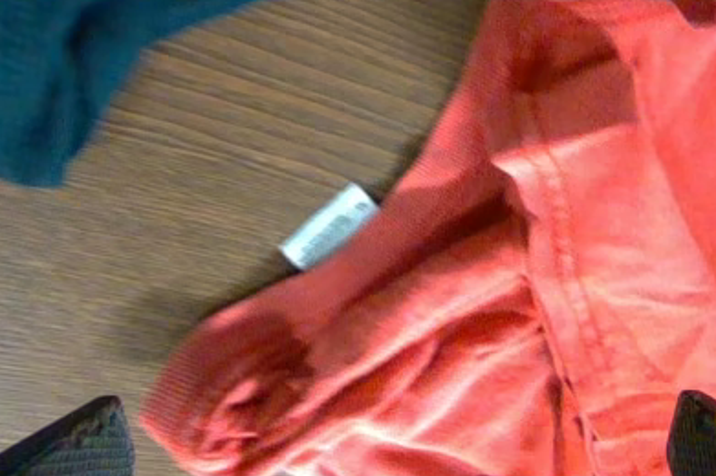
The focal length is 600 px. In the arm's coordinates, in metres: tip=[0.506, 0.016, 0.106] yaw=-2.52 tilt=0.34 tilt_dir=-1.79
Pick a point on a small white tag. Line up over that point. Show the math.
Small white tag: at (336, 222)
Where the gripper would land: (319, 242)
Offset right in the image ≈ 0.005 m
Offset up in the image ≈ 0.007 m
Image right, in the arm's axes = (cos(yaw), sin(yaw)) = (cos(-2.52), sin(-2.52)) = (-0.813, -0.582)
Image up, in the arm's axes = (-sin(yaw), cos(yaw)) = (0.582, -0.813)
Move = offset right × image right + offset up × image up = 0.005 × (-0.813, -0.582) + 0.007 × (0.582, -0.813) = (0.000, -0.009) m
New position = tip + move = (0.506, 0.016) + (0.000, -0.009) = (0.506, 0.007) m
Length of the move = √(0.000² + (-0.009)²) = 0.009 m
Lined up before the move (within 0.02 m)? 0.009 < 0.02, so yes
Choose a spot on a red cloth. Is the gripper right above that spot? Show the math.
Red cloth: at (605, 226)
Where the gripper would land: (319, 242)
Offset right in the image ≈ 0.079 m
Offset up in the image ≈ 0.012 m
Image right, in the arm's axes = (cos(yaw), sin(yaw)) = (cos(-2.52), sin(-2.52)) = (-0.813, -0.582)
Image up, in the arm's axes = (-sin(yaw), cos(yaw)) = (0.582, -0.813)
Move = offset right × image right + offset up × image up = 0.079 × (-0.813, -0.582) + 0.012 × (0.582, -0.813) = (-0.057, -0.056) m
New position = tip + move = (0.506, 0.016) + (-0.057, -0.056) = (0.449, -0.040) m
Length of the move = √((-0.057)² + (-0.056)²) = 0.080 m
Lined up (within 0.02 m)? 0.080 ≥ 0.02, so no
